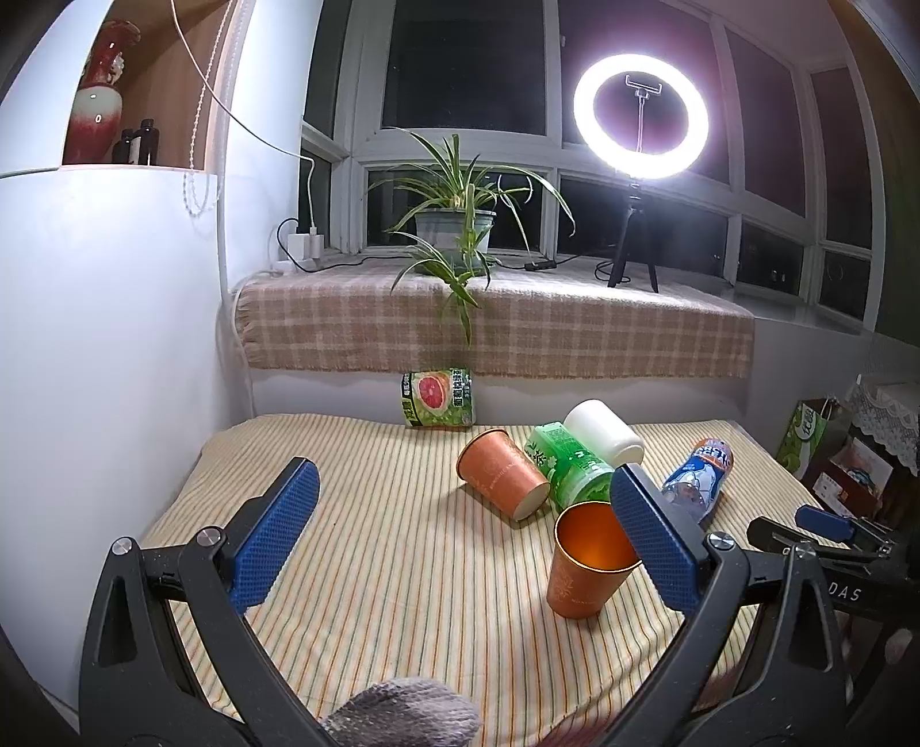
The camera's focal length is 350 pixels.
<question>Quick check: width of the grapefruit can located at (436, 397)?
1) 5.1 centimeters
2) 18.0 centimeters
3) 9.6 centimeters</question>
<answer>3</answer>
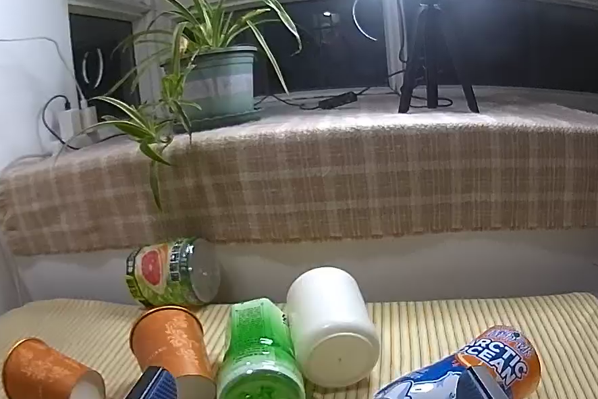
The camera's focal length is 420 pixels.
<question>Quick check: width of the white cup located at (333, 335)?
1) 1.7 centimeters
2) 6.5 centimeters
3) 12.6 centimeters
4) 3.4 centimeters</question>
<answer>2</answer>
